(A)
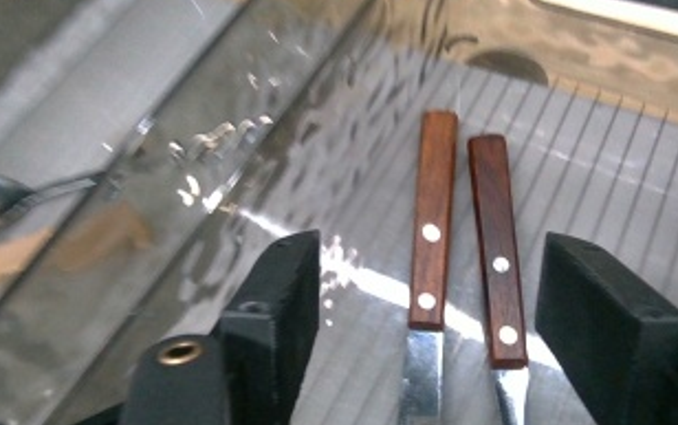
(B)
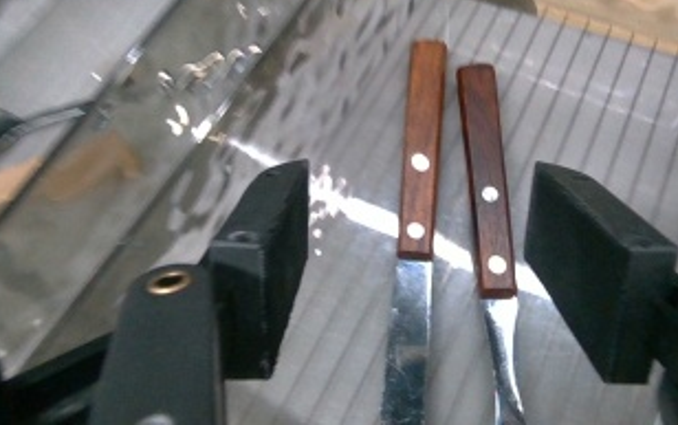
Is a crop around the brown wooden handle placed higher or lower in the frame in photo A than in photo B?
lower

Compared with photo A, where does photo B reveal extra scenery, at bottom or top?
bottom

